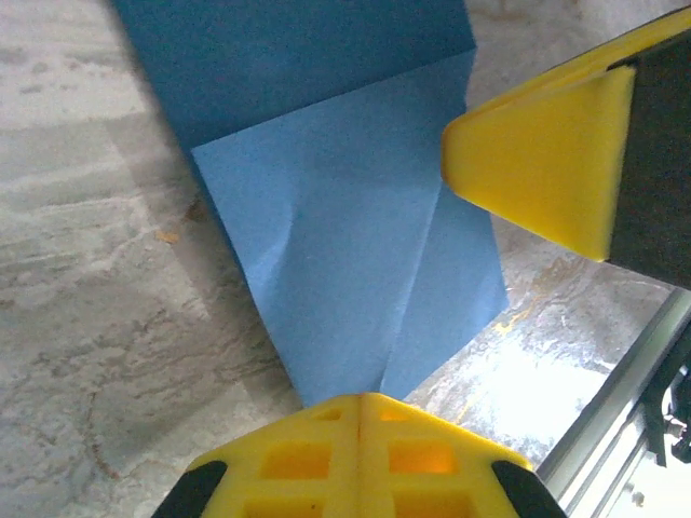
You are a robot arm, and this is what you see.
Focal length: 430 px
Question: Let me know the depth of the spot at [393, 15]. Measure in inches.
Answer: around 4.6 in

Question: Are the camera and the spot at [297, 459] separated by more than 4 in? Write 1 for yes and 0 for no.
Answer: 0

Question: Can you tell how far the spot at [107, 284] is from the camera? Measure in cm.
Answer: around 8.4 cm

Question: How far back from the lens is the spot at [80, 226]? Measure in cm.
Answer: around 8.1 cm

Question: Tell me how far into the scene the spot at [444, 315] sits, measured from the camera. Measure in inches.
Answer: around 5.6 in

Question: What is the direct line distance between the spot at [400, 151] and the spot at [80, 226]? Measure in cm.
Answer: around 8.1 cm

